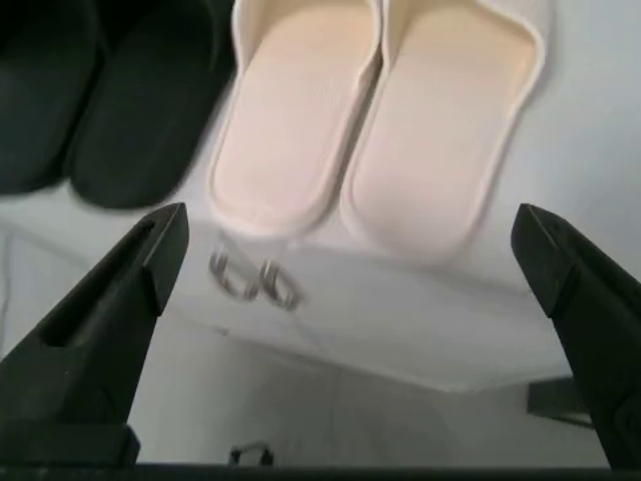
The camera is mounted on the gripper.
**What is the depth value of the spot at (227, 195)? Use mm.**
294 mm

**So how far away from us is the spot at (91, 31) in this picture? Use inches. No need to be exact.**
14 in

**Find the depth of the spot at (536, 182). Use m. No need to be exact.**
0.29 m

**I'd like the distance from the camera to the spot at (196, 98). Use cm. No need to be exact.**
34 cm

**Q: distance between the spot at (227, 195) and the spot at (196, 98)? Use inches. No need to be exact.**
4 in

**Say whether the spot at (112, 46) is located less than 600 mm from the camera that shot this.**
yes

